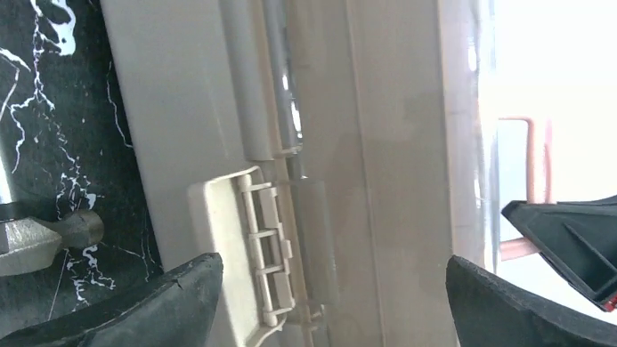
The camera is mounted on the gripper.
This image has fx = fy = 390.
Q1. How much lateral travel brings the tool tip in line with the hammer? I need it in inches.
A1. 5.3 left

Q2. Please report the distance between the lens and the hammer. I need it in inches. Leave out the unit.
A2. 6.4

